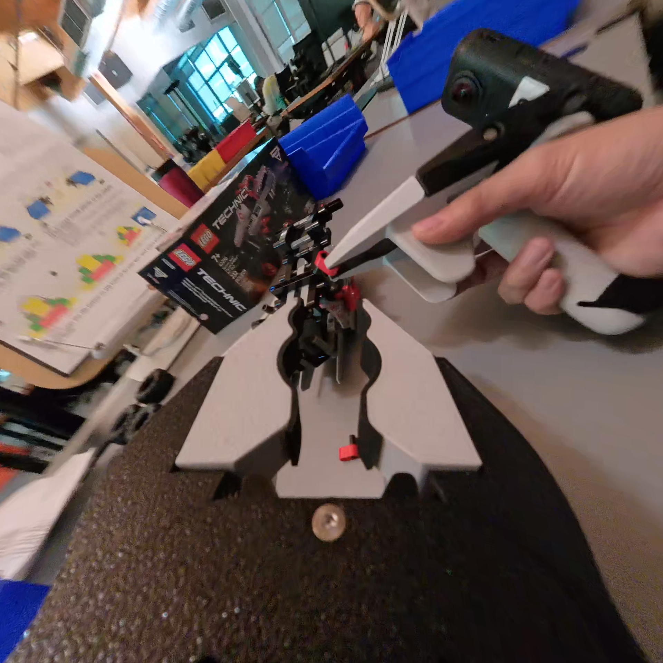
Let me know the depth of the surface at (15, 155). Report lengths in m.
0.405 m.
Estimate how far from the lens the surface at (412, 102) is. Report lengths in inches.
23.2 in.
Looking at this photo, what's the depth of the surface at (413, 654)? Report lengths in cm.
3.7 cm.
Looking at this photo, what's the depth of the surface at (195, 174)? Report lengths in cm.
178.1 cm.
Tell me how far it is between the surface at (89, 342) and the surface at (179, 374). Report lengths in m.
0.122 m.
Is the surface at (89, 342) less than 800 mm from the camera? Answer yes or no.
Yes.
